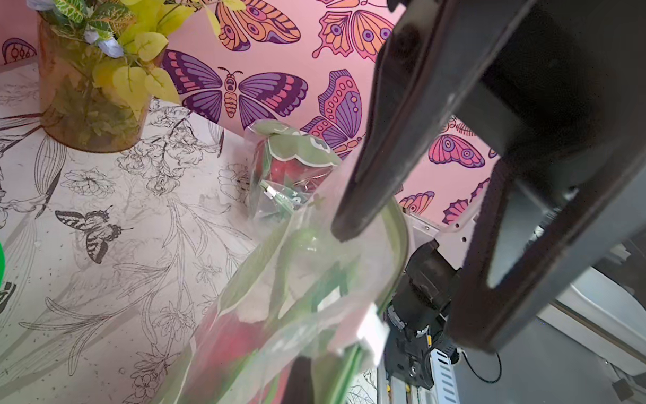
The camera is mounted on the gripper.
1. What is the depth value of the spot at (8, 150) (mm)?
468 millimetres
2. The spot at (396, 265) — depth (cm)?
11.5 centimetres
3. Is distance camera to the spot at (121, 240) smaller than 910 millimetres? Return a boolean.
true
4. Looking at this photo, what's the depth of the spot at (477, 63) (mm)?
81 millimetres
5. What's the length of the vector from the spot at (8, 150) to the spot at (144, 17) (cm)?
24.7 centimetres
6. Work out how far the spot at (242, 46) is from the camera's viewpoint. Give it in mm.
696 millimetres
